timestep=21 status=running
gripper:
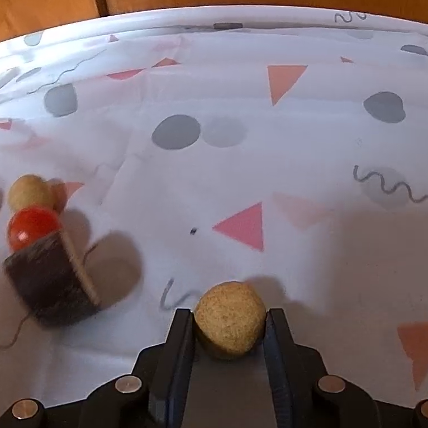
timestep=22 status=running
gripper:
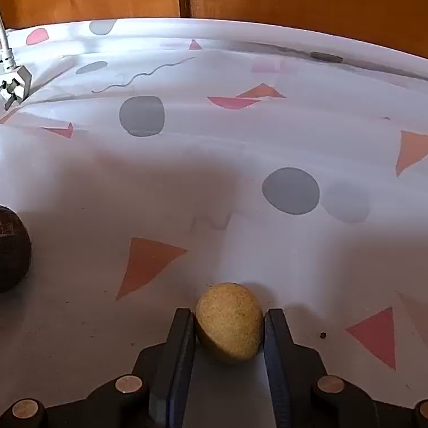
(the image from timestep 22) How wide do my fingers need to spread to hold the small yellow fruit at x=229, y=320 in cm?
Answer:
~2.3 cm
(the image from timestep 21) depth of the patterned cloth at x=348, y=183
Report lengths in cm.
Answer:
~17.5 cm
